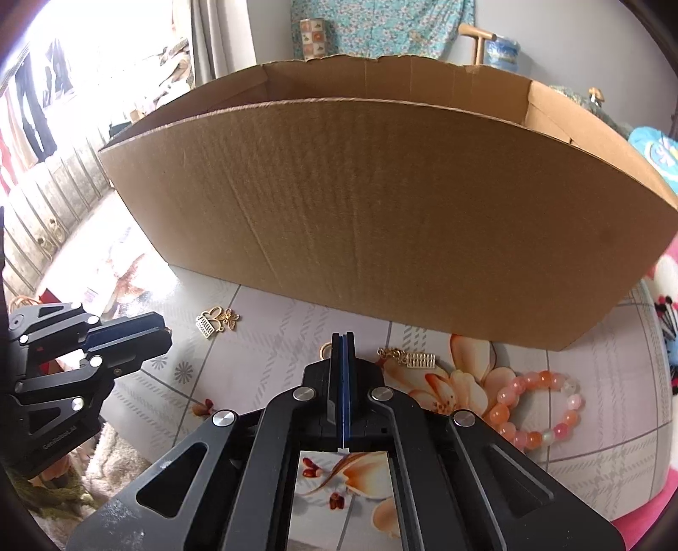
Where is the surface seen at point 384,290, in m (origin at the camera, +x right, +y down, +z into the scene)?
(0.019, 0.005, 0.125)

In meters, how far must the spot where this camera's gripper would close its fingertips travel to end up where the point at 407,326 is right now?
0.04

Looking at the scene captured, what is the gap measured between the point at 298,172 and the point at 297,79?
9.26 inches

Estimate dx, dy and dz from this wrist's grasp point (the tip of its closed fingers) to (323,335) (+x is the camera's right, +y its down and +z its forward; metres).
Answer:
(-0.014, -0.005, 0.015)

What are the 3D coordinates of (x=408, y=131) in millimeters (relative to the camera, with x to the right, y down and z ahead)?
(18, -43, 66)

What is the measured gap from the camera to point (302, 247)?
12.0cm

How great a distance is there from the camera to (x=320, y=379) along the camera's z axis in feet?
0.30

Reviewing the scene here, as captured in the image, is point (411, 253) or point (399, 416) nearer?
point (399, 416)

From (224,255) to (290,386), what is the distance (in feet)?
0.28

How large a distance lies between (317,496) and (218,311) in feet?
0.42

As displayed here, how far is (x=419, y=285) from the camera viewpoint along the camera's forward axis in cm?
11.6

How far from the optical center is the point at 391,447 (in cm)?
6.6

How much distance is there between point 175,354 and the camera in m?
0.14

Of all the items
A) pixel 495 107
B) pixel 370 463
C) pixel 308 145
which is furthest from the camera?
pixel 495 107

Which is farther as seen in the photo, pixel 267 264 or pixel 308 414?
pixel 267 264

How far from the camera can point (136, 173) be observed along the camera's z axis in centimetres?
11.3

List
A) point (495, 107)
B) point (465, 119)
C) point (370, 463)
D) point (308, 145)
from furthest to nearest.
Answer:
point (495, 107), point (370, 463), point (308, 145), point (465, 119)

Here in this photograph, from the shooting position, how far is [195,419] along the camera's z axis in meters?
0.11

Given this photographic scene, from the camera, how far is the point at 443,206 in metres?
0.08

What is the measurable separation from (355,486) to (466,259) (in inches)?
4.47

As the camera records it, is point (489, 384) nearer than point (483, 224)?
No

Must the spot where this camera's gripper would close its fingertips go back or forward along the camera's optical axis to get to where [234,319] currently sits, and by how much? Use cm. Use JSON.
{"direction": "forward", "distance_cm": 2.4}

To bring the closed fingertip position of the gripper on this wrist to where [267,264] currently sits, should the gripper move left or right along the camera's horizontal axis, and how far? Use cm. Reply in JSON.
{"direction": "left", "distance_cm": 4.5}

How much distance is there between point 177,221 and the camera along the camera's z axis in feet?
0.44

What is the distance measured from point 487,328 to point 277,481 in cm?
12.3

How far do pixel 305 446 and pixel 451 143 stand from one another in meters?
0.10

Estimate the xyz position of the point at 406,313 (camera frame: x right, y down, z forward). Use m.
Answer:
(0.031, 0.018, 0.134)
